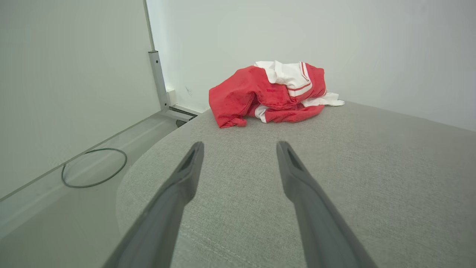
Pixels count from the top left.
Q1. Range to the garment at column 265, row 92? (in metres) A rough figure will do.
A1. Somewhere near 0.35 m.

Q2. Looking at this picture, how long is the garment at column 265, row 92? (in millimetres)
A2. Around 266 mm long.

